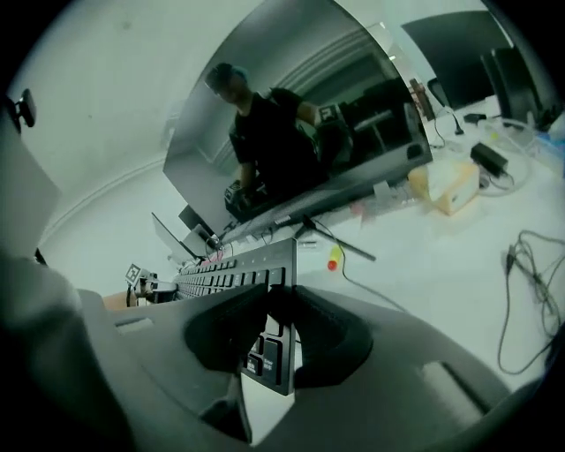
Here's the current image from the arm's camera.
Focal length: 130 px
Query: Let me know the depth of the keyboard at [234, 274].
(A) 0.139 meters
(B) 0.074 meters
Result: A
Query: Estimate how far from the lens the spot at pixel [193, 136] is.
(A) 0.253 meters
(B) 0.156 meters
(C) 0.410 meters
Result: A
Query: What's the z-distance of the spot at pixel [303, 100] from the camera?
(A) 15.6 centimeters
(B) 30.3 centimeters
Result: A
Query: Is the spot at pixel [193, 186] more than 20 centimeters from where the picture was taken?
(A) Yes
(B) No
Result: A
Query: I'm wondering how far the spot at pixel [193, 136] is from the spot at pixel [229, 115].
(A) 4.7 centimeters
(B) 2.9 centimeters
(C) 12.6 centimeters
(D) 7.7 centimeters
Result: C
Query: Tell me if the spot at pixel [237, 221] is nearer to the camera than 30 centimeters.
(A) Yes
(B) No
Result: B
